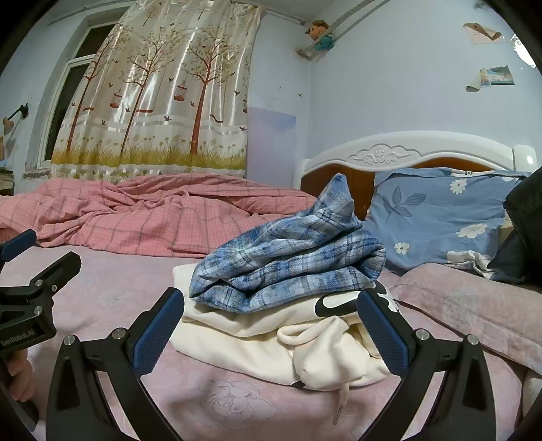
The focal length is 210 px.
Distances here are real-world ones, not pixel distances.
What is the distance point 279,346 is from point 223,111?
1332mm

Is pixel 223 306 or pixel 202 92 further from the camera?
pixel 202 92

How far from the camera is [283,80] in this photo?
4.330 ft

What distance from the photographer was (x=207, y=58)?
39.87 inches

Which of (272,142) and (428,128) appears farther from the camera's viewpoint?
(272,142)

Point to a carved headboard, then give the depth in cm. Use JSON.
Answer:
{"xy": [407, 153], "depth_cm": 68.2}

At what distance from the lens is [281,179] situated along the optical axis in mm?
1447

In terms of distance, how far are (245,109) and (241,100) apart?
6.9 centimetres

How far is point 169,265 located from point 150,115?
98.7 centimetres

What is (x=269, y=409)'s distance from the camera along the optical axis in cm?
13.8

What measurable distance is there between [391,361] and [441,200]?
652 millimetres

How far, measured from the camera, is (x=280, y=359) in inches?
7.14

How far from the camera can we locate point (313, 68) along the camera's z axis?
1.335 meters

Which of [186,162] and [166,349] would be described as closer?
[166,349]

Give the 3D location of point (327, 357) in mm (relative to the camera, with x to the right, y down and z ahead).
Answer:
(46, 105, 143)

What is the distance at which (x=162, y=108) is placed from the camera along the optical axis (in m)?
0.944

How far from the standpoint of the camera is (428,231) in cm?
47.5

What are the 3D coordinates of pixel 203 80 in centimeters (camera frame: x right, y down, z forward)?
(-43.2, -95.7, 105.2)
